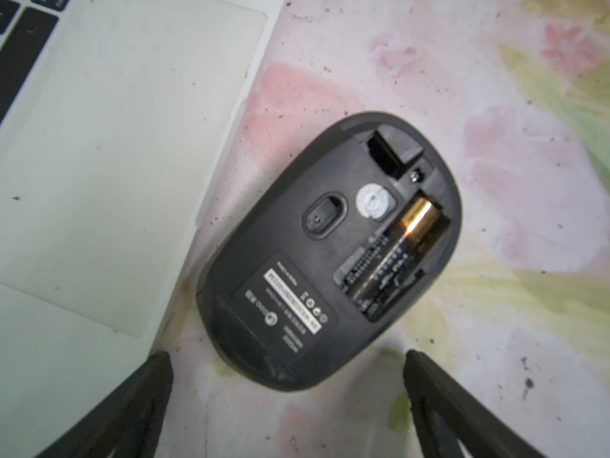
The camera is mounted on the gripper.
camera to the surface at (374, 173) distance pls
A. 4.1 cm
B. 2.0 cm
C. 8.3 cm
C
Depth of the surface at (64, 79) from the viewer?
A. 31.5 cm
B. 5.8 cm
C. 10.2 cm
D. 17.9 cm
C
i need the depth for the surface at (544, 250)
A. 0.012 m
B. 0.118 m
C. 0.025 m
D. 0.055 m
B
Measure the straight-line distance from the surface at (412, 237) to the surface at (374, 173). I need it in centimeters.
2.2 cm
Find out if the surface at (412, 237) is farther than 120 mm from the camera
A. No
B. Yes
A
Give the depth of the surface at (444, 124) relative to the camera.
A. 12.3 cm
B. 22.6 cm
A
